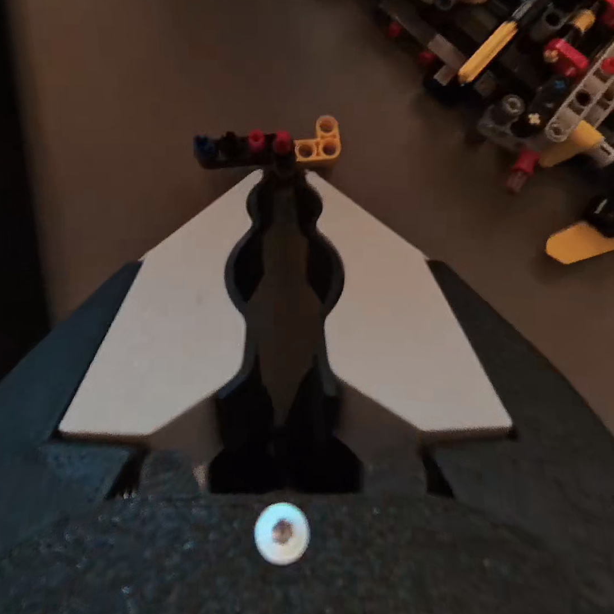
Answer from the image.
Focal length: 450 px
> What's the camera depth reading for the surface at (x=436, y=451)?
67 millimetres
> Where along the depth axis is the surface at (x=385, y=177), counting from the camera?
159 millimetres
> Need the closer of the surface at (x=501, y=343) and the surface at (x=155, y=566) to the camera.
The surface at (x=155, y=566)
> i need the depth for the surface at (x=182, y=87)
148 millimetres
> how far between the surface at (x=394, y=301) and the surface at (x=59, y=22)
154 millimetres
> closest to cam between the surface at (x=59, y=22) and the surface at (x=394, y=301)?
The surface at (x=394, y=301)
